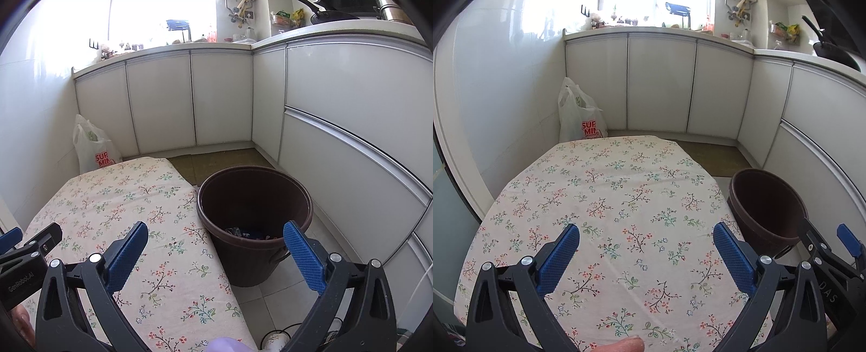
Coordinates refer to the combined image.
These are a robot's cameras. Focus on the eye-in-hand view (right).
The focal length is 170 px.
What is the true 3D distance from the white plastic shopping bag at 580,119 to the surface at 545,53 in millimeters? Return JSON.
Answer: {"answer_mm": 450}
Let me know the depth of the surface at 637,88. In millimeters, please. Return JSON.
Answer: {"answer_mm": 908}
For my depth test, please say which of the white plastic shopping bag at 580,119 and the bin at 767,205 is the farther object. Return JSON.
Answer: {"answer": "white plastic shopping bag"}
